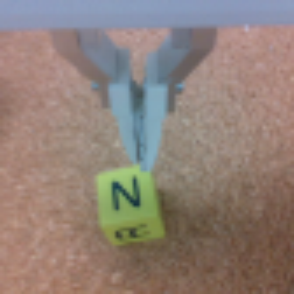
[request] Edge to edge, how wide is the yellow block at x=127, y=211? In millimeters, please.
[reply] 31 mm
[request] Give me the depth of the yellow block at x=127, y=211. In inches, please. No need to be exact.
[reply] 8 in
